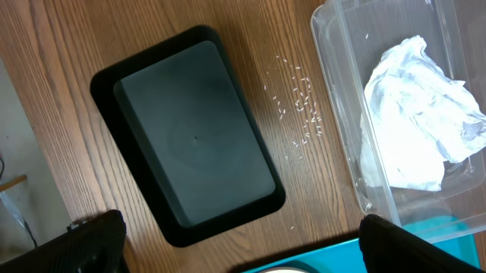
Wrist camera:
sideways move to the shallow black rectangular tray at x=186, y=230 ... left 9.1 centimetres
estimated depth of the shallow black rectangular tray ... 39.2 centimetres
the shallow black rectangular tray up/down offset (gripper frame) ... down 23.3 centimetres
